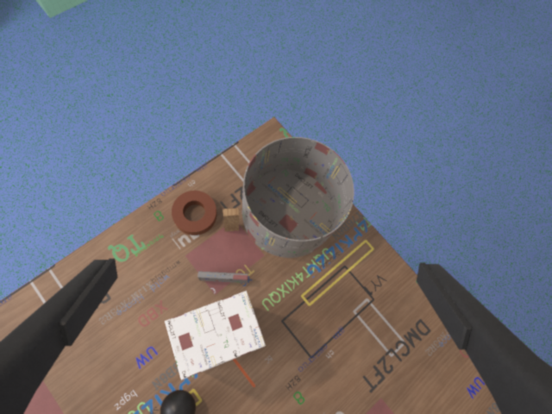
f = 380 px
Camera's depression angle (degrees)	70 deg
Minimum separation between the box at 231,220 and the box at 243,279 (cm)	6.6 centimeters
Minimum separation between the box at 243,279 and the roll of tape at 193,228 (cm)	5.9 centimeters
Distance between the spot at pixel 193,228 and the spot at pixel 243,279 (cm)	10.3 centimeters
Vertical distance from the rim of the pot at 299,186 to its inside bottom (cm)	10.3 centimeters
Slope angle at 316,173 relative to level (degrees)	89 deg
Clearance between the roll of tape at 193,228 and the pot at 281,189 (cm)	3.8 centimeters
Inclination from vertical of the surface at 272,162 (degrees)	0 deg
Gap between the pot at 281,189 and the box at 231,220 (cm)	0.8 centimeters
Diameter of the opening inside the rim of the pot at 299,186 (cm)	14.1 centimeters
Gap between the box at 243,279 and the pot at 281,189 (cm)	4.7 centimeters
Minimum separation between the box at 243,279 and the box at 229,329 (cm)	2.9 centimeters
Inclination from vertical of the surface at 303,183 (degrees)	90 deg
